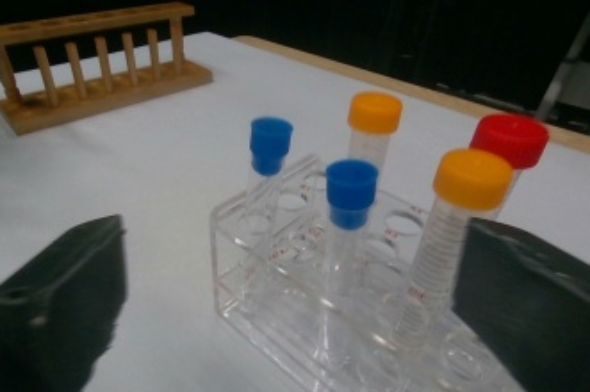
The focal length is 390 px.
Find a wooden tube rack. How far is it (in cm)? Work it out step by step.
Pixel: (61, 104)
Edges: (0, 81), (182, 32)
Size in the image = sqrt((182 - 0)**2 + (81 - 32)**2) = 188 px
Physical size ~ 21.0 cm
Distance = focal length * physical size / size in the image = 390 * 21.0 / 188 = 43.6 cm
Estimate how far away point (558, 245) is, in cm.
26.8
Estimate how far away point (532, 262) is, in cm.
6.7
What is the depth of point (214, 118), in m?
0.419
